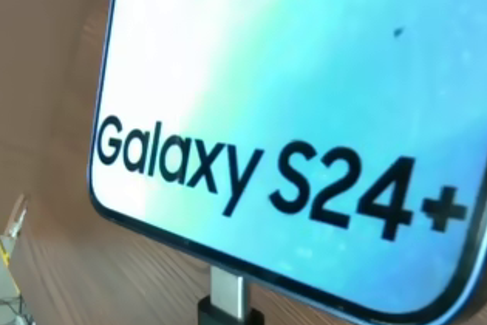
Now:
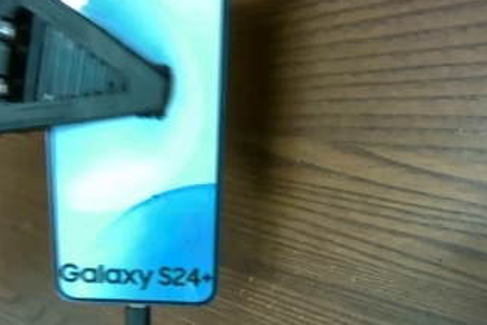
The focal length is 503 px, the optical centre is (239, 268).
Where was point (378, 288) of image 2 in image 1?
out of view
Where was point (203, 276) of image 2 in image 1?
moved
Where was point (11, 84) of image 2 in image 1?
moved
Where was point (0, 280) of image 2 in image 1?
hidden
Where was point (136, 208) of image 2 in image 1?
hidden
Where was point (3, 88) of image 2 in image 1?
hidden
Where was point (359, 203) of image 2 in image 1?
out of view
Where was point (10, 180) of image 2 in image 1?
hidden
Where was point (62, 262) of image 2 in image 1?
moved
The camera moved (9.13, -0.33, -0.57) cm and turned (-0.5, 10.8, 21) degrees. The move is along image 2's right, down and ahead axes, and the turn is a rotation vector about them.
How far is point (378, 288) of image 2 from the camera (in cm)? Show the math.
Match in image 1: out of view, so can't triangulate
Depth by eye ≈ 26.0 cm
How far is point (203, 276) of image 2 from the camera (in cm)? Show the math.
Match in image 1: it moved, so can't triangulate
Depth by eye ≈ 22.4 cm
